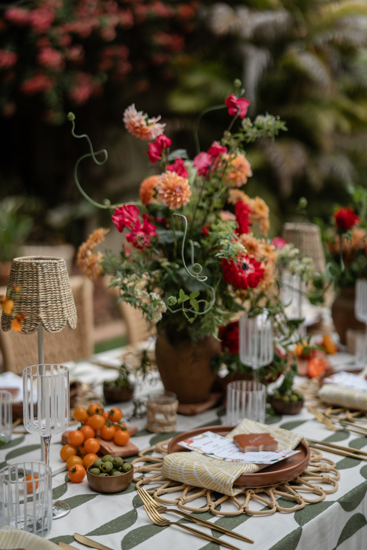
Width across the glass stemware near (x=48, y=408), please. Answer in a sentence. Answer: It measures about 0.07 m.
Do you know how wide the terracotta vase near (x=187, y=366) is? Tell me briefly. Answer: Just about 0.17 m.
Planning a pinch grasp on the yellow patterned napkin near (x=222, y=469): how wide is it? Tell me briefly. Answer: 0.12 m, roughly.
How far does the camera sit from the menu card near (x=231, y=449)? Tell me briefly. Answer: Close to 1.45 m.
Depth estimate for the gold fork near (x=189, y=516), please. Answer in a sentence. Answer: Its depth is about 1.26 m.
